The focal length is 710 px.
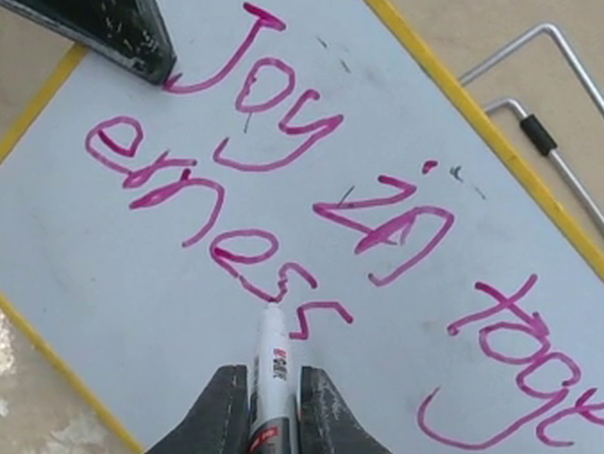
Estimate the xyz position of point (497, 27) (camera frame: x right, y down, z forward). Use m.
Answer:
(0.128, -0.130, 0.479)

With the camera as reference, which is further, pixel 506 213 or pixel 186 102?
pixel 186 102

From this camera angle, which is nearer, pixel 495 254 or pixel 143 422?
pixel 495 254

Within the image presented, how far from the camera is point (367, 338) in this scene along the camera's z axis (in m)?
0.26

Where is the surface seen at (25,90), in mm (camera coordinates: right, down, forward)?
(-162, -80, 417)

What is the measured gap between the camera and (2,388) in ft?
1.15

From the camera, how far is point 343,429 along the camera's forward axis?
0.10 metres

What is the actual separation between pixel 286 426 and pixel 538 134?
36.0 centimetres

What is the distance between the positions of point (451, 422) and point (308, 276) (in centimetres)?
7.7

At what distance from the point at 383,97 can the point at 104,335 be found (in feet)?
0.49

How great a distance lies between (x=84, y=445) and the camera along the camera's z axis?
344mm

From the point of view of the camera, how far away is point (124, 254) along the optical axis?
0.28m

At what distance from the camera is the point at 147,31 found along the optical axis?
10.00 inches

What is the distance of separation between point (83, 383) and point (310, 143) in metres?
0.14

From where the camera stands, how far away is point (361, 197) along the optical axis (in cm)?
25.5

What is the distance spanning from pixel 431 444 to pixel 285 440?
16.0 centimetres

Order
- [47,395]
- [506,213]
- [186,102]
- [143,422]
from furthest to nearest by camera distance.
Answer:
[47,395], [143,422], [186,102], [506,213]

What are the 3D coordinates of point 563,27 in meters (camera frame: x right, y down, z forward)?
(0.174, -0.132, 0.486)

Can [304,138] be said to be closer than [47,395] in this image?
Yes

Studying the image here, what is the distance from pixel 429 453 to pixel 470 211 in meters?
0.10

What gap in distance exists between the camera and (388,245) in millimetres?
256

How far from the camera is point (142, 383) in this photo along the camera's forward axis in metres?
0.29

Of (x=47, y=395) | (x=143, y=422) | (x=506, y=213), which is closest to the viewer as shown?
(x=506, y=213)
